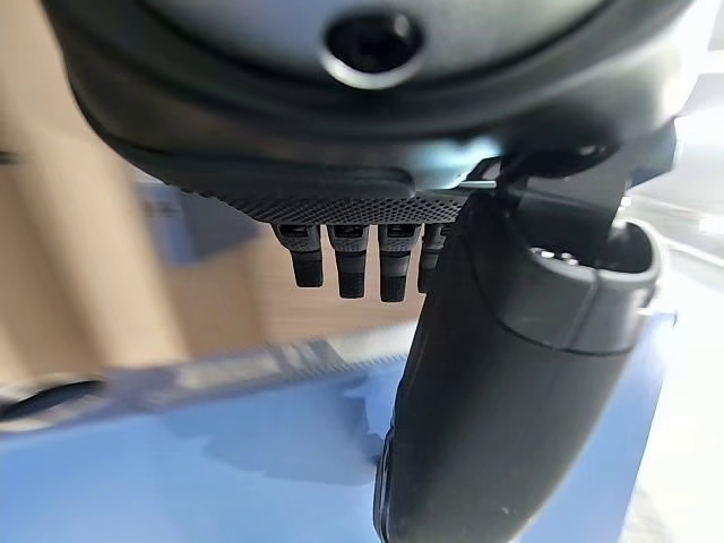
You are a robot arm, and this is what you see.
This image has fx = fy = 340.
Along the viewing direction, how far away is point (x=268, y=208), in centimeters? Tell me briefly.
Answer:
8.5 cm from the camera.
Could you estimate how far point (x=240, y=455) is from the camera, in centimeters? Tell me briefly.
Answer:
Around 10.6 cm.
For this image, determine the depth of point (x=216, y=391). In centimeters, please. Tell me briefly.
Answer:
10.2 cm from the camera.
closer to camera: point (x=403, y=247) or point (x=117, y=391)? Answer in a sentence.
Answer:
Point (x=117, y=391) is nearer the lens.
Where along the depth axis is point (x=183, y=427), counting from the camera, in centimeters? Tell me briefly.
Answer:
Close to 10.0 cm.
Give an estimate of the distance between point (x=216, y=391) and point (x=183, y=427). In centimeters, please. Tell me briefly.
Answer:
1.3 cm or so.
